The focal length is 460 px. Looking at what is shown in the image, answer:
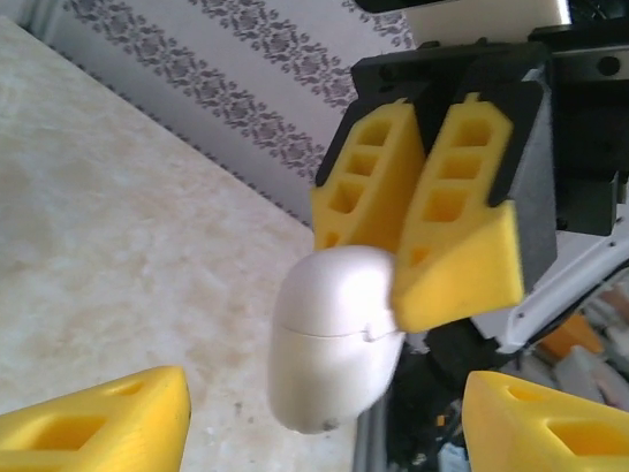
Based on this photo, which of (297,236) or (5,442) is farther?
(297,236)

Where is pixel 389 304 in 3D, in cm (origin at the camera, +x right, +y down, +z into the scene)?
(1.8, 1.7, 11.0)

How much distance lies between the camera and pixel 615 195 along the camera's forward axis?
5.70 inches

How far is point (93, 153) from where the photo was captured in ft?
1.879

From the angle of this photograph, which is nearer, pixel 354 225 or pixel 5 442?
pixel 5 442

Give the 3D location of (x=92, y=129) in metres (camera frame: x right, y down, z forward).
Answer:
(-0.298, -0.144, 0.610)

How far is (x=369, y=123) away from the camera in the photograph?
0.143m

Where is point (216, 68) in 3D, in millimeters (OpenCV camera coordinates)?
(-163, -278, 747)

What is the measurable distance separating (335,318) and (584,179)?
102 mm

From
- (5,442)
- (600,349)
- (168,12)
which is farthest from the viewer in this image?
(600,349)

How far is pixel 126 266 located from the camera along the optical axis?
0.467m

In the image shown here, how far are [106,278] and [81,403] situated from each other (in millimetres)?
402

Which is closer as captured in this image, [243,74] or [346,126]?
[346,126]

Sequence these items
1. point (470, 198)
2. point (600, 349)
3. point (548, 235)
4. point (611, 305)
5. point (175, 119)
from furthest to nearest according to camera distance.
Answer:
point (611, 305) > point (600, 349) > point (175, 119) > point (548, 235) > point (470, 198)

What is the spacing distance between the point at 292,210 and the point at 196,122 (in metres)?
0.228

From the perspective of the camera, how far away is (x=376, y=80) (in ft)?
0.544

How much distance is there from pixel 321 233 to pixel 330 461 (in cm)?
37.2

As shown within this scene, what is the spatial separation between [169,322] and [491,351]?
1.089 ft

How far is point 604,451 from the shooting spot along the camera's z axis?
0.068 m

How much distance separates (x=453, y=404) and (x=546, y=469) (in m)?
0.525

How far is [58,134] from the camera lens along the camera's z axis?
0.560 m

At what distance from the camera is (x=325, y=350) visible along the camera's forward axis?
100mm

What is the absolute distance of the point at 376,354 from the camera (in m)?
0.107
